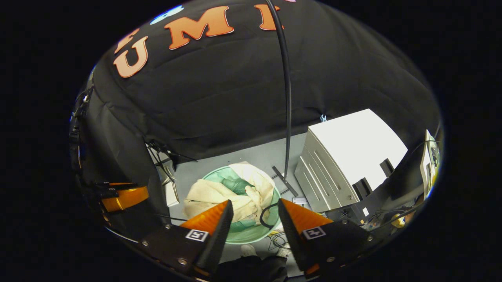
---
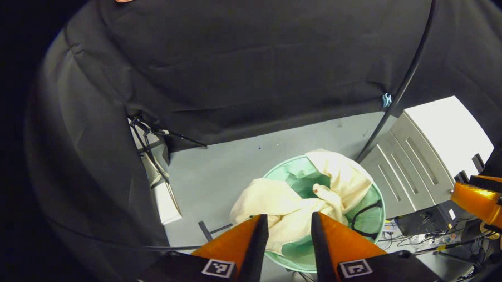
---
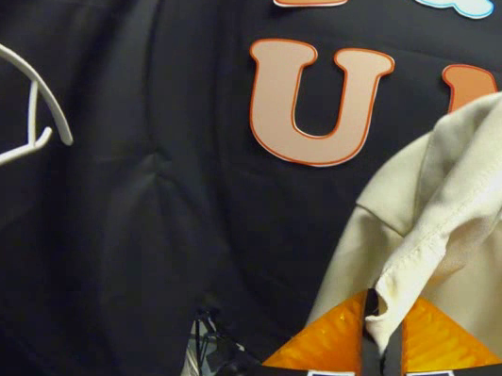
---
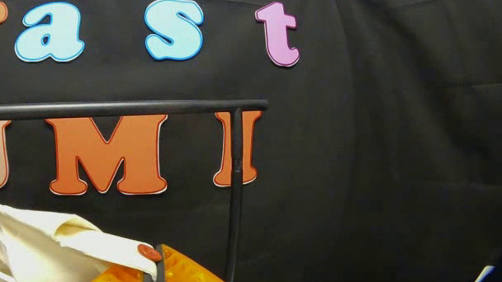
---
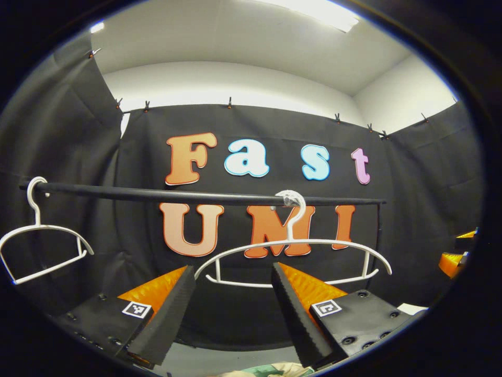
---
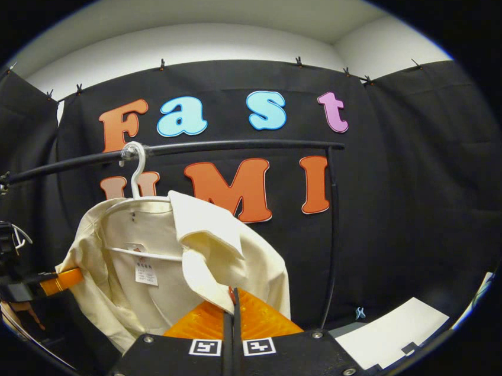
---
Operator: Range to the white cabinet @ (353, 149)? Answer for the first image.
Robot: 39.6 centimeters.
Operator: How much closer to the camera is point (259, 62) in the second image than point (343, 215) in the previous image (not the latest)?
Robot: 11.5 centimeters.
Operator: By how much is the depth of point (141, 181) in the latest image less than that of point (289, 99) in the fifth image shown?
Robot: 69.7 centimeters.
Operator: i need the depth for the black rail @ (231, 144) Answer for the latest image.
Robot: 30.9 centimeters.
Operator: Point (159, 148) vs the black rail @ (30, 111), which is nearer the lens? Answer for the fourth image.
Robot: The black rail @ (30, 111).
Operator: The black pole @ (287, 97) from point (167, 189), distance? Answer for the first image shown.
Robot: 135.4 centimeters.
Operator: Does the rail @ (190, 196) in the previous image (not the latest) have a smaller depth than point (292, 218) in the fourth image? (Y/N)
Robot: Y.
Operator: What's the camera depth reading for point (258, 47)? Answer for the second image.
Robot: 62.6 centimeters.
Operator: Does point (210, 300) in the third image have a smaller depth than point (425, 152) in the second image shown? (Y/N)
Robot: N.
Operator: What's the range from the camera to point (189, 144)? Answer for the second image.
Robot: 105.5 centimeters.
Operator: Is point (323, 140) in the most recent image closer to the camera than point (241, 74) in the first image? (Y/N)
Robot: N.
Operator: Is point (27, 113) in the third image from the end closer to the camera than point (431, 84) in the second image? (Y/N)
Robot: Y.
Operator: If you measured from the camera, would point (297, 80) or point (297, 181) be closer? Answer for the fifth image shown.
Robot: Point (297, 181).
